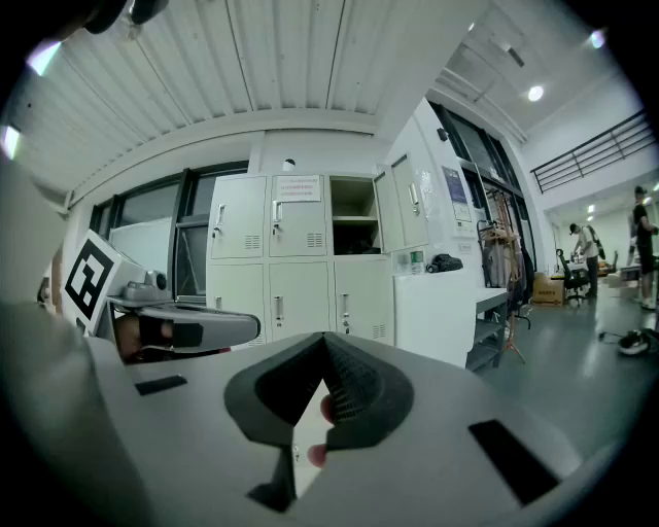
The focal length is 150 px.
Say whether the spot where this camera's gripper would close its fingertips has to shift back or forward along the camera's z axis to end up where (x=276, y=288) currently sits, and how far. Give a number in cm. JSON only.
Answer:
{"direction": "forward", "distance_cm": 56.3}

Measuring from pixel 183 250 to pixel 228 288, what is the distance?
126.1 cm

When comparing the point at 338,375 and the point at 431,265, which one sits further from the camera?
the point at 431,265

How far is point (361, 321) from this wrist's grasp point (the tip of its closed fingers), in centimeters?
65.8

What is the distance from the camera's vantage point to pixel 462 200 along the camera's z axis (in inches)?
56.33

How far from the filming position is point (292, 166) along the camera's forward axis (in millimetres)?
776

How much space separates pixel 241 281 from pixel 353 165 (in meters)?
1.34

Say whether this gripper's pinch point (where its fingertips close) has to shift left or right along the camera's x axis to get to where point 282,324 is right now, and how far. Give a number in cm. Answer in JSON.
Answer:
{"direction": "left", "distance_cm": 19.5}

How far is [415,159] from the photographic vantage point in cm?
141.5

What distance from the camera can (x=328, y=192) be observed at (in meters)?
0.75

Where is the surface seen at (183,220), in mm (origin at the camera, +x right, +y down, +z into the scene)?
(-1540, -402, 1294)

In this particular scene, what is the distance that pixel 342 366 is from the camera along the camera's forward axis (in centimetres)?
8.3

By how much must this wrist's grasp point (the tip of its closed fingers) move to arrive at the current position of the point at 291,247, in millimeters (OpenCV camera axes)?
(-156, -102, 591)

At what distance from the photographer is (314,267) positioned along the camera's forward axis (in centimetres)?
70.1

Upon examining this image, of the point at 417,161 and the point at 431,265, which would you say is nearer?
the point at 431,265

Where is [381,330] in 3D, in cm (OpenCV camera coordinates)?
(26.4, 35.6, 70.0)

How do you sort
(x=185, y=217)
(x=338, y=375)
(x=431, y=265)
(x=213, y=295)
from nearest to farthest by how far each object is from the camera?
(x=338, y=375), (x=213, y=295), (x=431, y=265), (x=185, y=217)

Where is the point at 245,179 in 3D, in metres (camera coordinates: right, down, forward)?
(-0.426, -0.409, 0.705)

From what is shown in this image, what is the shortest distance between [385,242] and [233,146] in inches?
66.47

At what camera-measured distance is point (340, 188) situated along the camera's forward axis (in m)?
0.88

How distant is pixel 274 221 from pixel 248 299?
1.230 feet

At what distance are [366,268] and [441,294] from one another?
1.406ft

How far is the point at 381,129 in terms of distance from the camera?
1.22 metres

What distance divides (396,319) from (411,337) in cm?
11.4

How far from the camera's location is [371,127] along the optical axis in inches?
49.46

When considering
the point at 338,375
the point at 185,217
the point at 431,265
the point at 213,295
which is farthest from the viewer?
the point at 185,217
